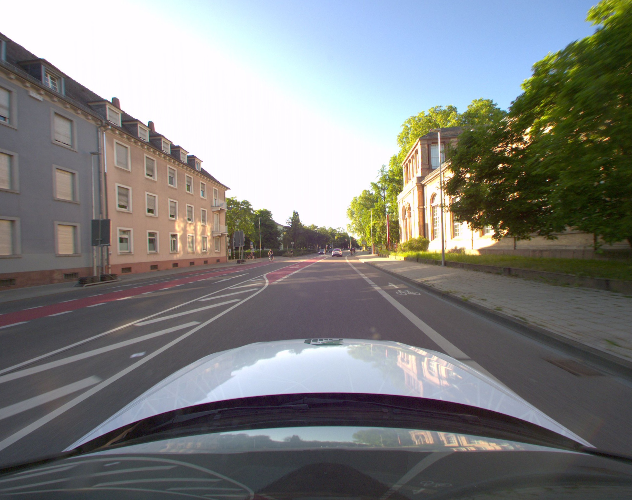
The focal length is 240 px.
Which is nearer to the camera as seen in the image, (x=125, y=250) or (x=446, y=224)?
(x=125, y=250)

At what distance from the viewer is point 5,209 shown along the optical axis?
12.2m

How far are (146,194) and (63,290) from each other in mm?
11932

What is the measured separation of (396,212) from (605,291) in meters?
46.9

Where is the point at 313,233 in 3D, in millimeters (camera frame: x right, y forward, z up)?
(-2144, 78031, 4944)

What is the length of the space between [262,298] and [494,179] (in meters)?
9.65

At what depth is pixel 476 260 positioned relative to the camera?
12.8 metres

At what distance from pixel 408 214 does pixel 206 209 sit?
1134 inches

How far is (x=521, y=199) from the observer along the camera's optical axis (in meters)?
8.87

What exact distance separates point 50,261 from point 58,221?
2.42m

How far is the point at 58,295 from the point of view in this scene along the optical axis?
10768mm

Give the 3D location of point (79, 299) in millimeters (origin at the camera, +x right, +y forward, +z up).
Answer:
(-8964, 8805, -1874)

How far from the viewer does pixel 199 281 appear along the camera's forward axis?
12.9m

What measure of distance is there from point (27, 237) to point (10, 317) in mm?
10535

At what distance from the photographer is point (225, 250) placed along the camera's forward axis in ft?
116

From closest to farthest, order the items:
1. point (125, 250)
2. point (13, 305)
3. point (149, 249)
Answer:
point (13, 305) → point (125, 250) → point (149, 249)

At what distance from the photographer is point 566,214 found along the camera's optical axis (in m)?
7.68

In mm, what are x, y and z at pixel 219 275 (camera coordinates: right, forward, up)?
(-6904, 16188, -1783)

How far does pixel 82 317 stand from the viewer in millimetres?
5868

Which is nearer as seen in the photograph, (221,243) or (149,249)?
(149,249)

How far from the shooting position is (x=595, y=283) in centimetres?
647

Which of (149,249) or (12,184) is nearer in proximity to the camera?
(12,184)

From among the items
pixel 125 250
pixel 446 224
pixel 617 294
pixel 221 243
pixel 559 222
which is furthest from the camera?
pixel 221 243
